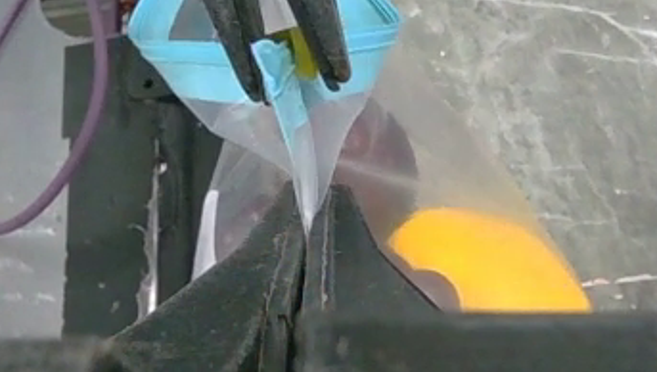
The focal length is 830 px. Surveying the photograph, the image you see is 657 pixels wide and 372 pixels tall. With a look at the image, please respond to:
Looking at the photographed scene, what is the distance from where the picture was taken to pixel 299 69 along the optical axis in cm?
14.5

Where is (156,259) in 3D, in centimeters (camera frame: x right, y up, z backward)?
(-10.1, -4.2, -49.7)

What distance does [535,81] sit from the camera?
1.624 feet

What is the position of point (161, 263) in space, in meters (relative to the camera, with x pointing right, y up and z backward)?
(-0.097, -0.044, -0.495)

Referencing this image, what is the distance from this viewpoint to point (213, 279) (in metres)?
0.098

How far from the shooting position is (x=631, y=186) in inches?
18.43

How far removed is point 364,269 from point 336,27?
0.052m

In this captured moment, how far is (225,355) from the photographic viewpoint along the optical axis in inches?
2.87

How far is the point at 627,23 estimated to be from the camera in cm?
49.7

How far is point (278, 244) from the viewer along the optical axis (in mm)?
110

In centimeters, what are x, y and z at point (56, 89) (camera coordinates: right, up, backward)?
(-17.7, 6.4, -54.2)

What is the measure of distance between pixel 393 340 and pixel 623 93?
0.485 meters

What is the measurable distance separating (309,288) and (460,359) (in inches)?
2.47

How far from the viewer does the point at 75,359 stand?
34 mm

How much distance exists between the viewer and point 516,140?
1.596 ft
